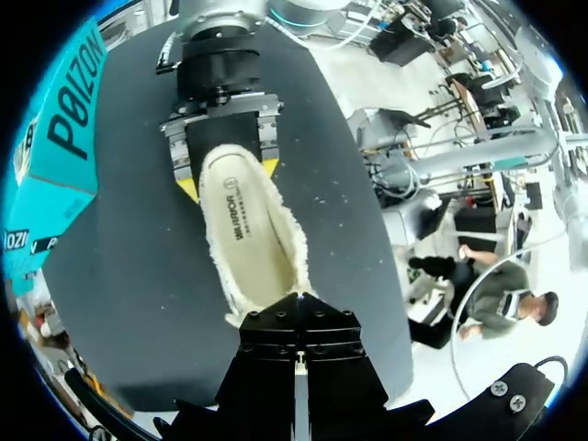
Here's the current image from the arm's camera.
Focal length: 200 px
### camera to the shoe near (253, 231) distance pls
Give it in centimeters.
19.9cm

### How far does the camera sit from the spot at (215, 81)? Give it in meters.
0.100m

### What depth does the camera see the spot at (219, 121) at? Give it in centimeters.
22.3cm

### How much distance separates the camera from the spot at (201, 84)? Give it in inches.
4.0in

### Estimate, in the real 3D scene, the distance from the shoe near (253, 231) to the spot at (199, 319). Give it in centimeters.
14.8cm

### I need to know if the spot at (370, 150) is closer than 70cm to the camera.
no

